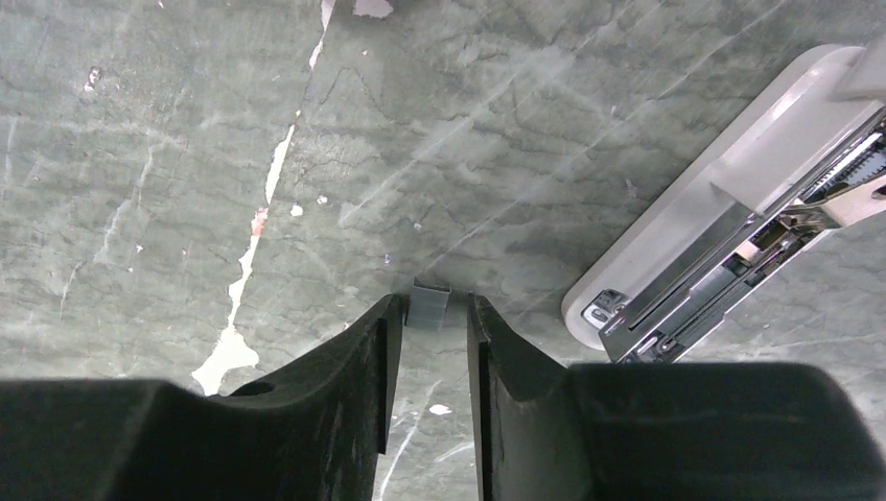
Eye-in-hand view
Under 5 cm from my fingertips to the white stapler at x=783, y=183? (yes/no) no
